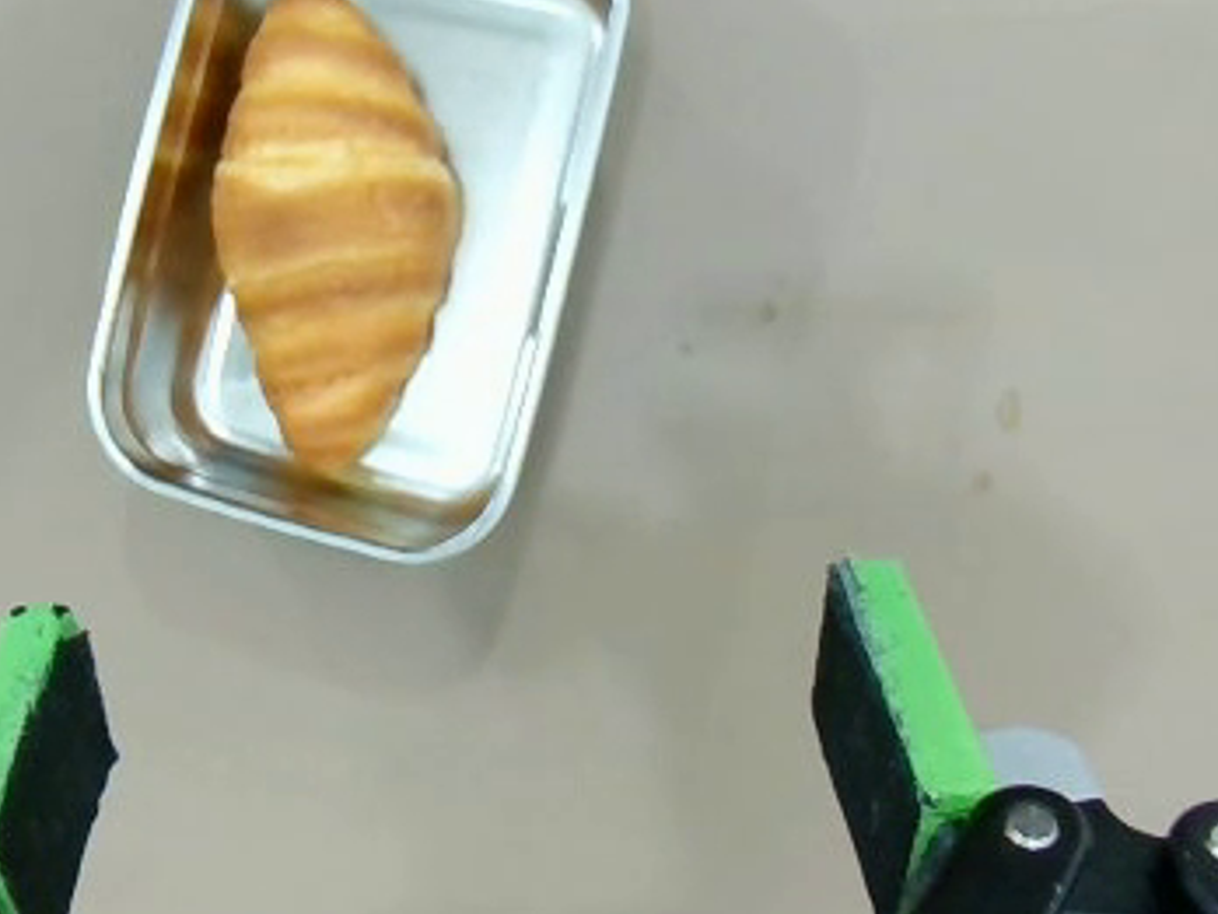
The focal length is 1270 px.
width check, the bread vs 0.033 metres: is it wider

yes

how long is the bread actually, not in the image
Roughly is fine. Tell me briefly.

It's about 0.12 metres long.

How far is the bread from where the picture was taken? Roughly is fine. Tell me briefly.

0.35 metres or so.

